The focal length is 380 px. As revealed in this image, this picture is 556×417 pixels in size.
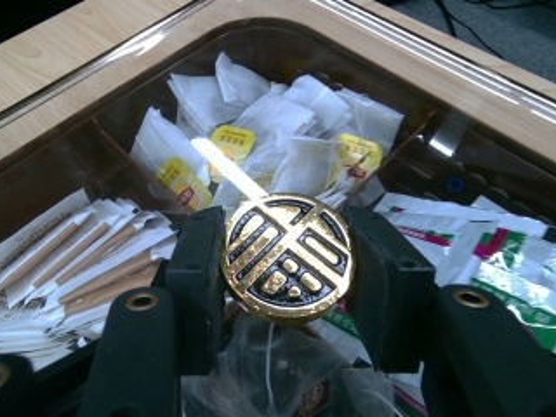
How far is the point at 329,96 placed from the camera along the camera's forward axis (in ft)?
0.690

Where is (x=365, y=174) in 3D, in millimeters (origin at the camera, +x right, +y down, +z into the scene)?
(41, -16, 182)

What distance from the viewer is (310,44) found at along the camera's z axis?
0.729 feet

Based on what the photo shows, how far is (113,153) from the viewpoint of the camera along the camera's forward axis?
19.3 cm

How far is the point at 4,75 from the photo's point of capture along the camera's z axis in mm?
287

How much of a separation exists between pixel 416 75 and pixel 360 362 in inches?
5.83

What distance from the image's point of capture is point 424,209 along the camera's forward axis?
0.199 meters

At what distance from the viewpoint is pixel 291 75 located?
0.238 metres

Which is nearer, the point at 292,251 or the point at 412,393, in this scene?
the point at 292,251

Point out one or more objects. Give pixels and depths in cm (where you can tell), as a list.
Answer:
- clear lid [56,113]
- round gold knob [289,258]: 8.9 cm

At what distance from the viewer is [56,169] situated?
7.28 inches

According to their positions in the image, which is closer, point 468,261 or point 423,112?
point 468,261

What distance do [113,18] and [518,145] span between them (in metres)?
0.328

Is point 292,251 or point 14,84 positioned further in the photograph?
point 14,84

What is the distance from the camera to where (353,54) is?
8.28 inches

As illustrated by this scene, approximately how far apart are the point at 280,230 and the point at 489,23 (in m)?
1.658

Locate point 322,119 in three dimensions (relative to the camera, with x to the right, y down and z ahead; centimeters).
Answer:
(2.3, -4.8, 20.6)

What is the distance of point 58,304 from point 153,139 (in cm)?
9.3
